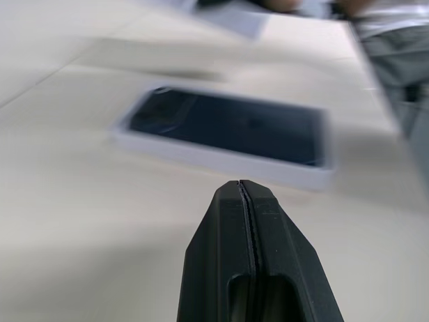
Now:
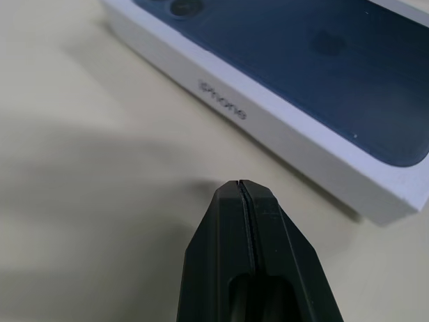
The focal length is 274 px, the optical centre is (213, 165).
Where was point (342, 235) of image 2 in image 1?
hidden
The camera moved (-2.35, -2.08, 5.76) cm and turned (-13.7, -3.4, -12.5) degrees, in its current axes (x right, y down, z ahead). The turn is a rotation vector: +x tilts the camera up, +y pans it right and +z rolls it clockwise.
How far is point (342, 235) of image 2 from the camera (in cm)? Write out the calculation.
In image 1: hidden, so can't triangulate
Estimated depth ≈ 11.4 cm
